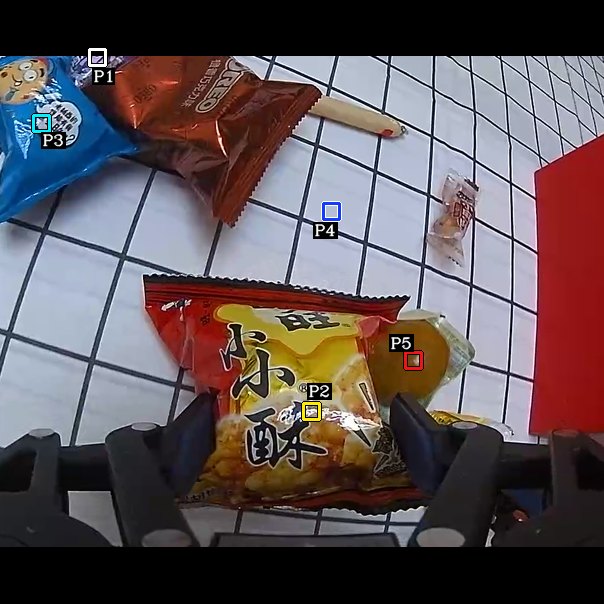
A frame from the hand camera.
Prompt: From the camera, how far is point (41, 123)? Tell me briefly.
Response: It's 149 millimetres away.

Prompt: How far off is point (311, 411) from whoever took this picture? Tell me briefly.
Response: 132 millimetres from the camera.

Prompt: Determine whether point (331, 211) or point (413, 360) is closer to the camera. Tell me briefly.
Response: Point (413, 360) is closer.

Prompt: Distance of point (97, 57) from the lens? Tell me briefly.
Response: The depth is 189 millimetres.

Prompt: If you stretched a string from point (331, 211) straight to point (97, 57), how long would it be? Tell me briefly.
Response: They're about 143 millimetres apart.

